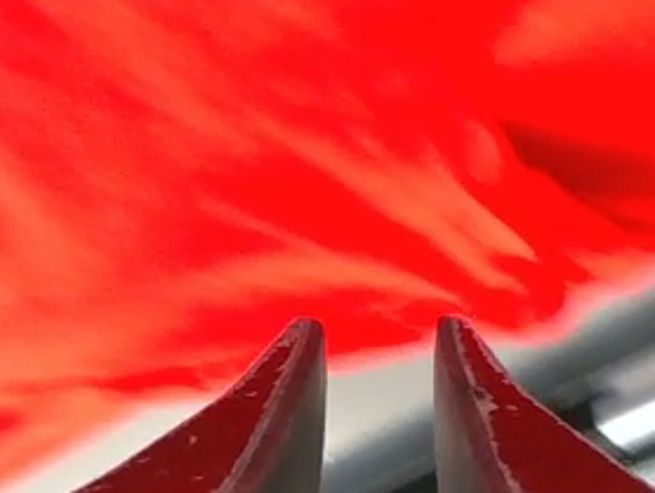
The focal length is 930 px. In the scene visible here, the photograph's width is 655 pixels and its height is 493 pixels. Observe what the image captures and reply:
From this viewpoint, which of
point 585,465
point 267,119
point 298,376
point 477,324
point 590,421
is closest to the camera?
point 585,465

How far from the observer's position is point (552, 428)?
0.10 m

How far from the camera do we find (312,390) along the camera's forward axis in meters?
0.12

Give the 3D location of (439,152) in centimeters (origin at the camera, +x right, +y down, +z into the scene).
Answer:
(2.6, -2.1, 20.8)

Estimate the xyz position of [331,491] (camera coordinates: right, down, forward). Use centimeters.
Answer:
(0.2, 8.3, 31.7)

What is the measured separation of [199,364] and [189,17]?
11.1 cm

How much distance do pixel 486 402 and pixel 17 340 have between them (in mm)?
202

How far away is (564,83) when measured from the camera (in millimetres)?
194

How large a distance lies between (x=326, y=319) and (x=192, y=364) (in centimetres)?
4.6

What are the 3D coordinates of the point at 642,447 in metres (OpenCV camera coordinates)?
(0.096, 0.061, 0.278)

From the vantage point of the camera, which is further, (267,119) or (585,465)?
(267,119)

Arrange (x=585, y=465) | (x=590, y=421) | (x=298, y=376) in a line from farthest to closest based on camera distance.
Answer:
1. (x=590, y=421)
2. (x=298, y=376)
3. (x=585, y=465)

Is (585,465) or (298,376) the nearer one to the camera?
(585,465)

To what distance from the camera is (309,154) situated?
0.21 meters

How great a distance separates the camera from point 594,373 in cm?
26.4

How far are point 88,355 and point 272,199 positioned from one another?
0.09 m

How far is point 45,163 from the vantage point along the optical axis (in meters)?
0.23

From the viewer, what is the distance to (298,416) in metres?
0.10

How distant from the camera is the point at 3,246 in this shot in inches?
9.83

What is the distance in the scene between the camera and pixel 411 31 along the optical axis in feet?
0.62

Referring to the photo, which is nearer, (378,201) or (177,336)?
(378,201)

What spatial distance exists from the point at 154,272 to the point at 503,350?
98mm

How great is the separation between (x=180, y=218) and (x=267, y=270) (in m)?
0.03
